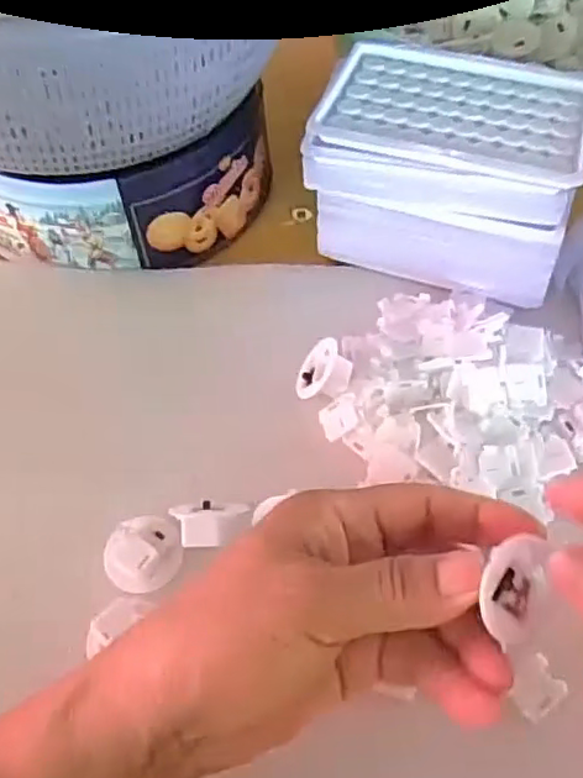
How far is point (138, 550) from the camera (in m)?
0.30
